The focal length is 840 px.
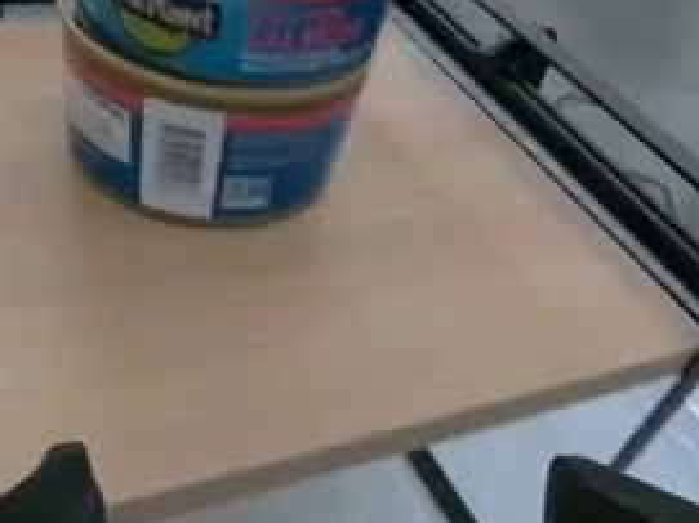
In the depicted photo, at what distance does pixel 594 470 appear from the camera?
3.86 inches

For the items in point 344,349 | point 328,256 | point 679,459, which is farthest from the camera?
point 679,459

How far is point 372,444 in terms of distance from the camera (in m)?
0.186

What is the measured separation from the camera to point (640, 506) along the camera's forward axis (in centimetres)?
8.7

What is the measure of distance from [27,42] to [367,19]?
136mm

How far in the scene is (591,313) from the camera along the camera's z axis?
0.235 metres

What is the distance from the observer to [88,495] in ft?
0.283

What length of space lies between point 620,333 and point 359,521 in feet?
0.511

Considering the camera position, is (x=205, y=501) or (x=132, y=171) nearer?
(x=205, y=501)

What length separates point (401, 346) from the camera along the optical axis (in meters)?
0.207

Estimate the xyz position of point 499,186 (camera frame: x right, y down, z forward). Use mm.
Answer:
(46, -23, 272)

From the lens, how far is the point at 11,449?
15.7cm

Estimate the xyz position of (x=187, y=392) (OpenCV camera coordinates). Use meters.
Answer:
(-0.036, 0.029, 0.179)

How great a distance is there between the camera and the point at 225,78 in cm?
19.3

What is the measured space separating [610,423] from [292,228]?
0.249 metres

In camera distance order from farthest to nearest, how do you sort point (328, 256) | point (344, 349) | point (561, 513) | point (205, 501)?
point (328, 256) > point (344, 349) > point (205, 501) > point (561, 513)

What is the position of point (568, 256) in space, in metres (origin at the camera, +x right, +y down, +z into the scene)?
(0.064, -0.001, 0.253)

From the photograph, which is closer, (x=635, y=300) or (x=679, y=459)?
(x=635, y=300)

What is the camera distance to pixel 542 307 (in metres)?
0.232

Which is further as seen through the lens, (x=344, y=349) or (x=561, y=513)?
(x=344, y=349)

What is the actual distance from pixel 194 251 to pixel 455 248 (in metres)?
0.075

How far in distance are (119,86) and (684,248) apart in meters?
0.411

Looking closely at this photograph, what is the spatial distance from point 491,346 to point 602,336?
3.4 centimetres
